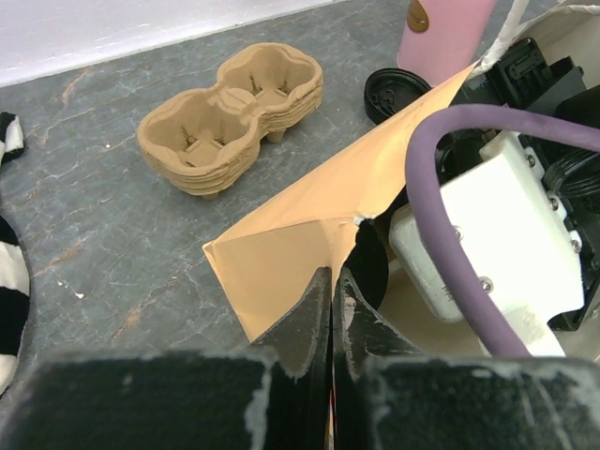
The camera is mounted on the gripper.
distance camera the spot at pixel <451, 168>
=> 166 millimeters
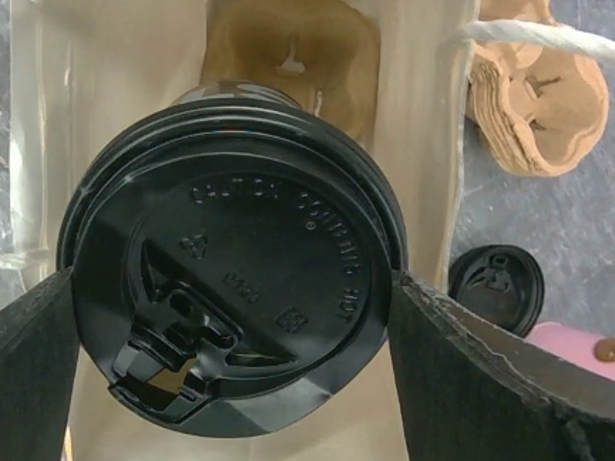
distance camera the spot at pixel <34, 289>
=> 123 millimeters
